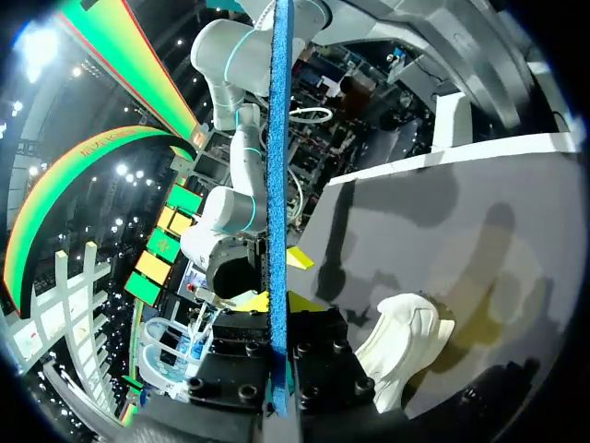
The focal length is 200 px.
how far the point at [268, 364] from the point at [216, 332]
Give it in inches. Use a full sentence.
The distance separating the point at [268, 364] and the point at [216, 332] is roughly 1.0 inches.
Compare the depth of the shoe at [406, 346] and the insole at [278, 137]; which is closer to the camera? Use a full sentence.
Looking at the shoe at [406, 346] and the insole at [278, 137], the camera sits closer to the insole.
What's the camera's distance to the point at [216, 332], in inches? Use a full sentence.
The distance between the camera and the point at [216, 332] comes out to 2.8 inches.
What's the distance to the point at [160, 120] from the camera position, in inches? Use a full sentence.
The distance between the camera and the point at [160, 120] comes out to 158.3 inches.
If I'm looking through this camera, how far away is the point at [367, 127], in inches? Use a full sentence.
The distance from the camera to the point at [367, 127] is 101.4 inches.
